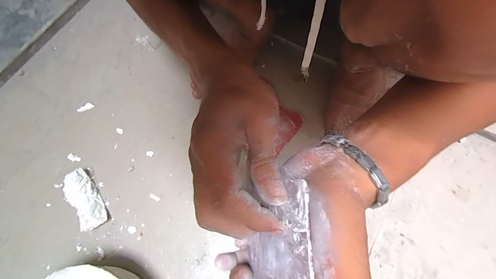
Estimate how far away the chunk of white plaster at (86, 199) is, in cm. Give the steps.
Opposite edges: (72, 171), (97, 227)
Actual span ≈ 10.5 cm
Span in the image = √((97 - 72)² + (227 - 171)²) = 61 px
Focal length ≈ 230 px
Distance from the camera = focal length · actual span / span in the image = 230 · 10.5 / 61 = 39.6 cm
